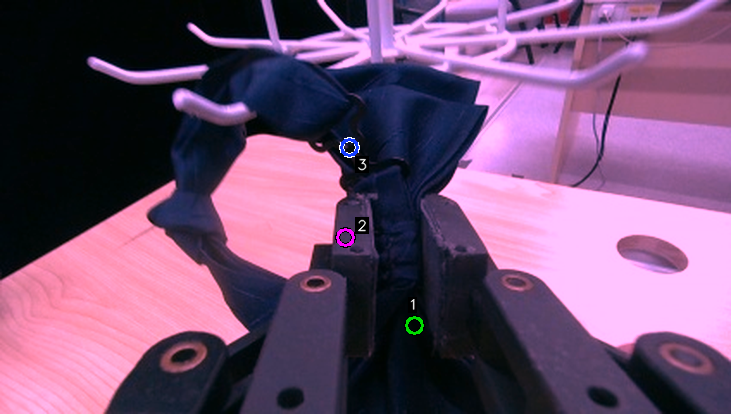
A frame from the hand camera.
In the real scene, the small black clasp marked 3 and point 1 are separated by 52 millimetres, point to point.
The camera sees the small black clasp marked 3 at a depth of 109 millimetres.
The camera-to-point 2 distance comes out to 81 millimetres.
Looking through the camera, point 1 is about 89 millimetres away.
